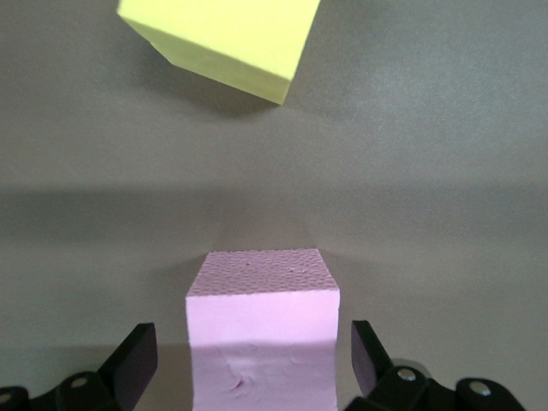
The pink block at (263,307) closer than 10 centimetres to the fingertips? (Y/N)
Y
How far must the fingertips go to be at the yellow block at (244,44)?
Around 12.6 centimetres, I'd say.
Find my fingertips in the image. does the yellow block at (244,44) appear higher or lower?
In the image, the yellow block at (244,44) appears higher than the fingertips.
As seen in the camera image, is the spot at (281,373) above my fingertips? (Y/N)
N.
